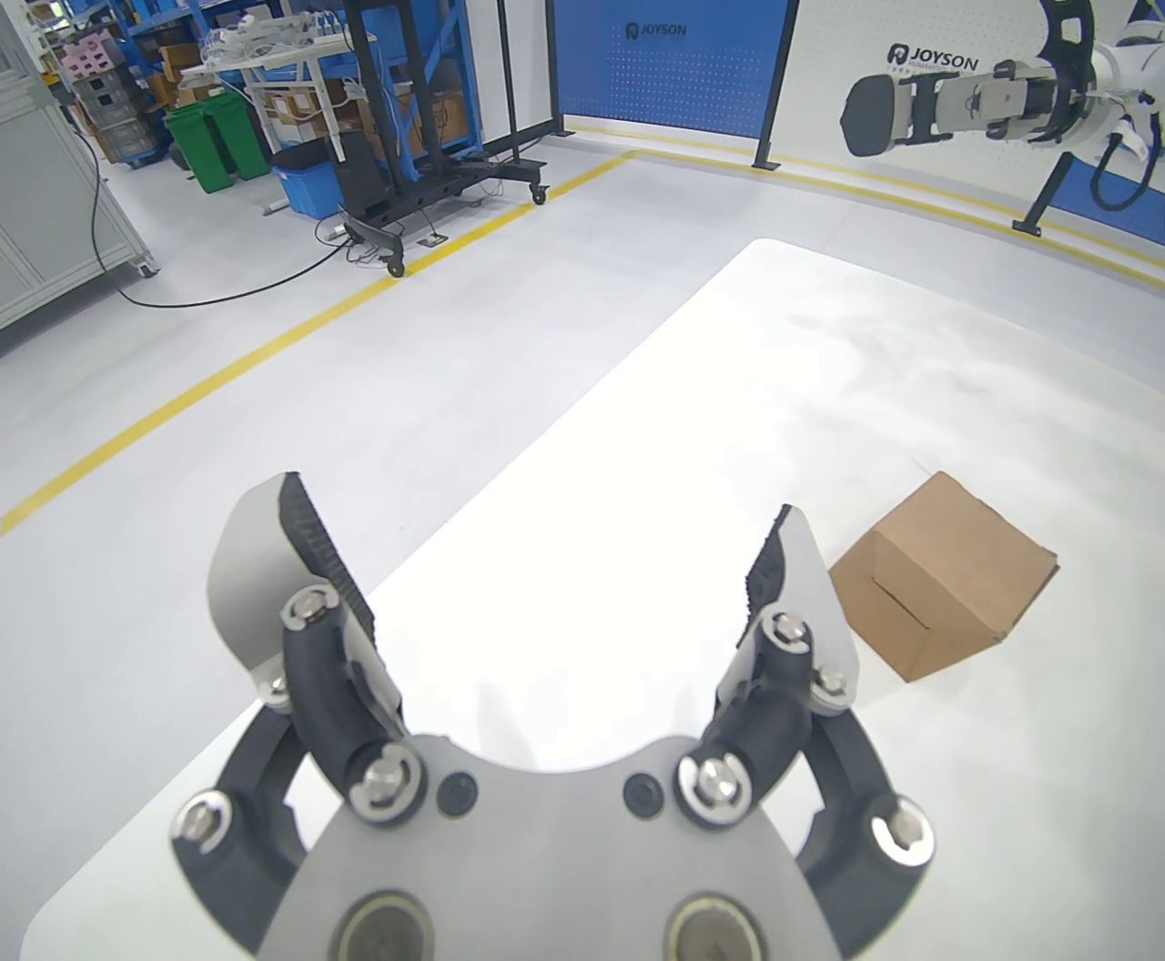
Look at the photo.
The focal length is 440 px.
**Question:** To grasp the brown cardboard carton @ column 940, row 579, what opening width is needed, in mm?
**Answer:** 110

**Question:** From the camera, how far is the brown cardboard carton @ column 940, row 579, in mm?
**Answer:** 224

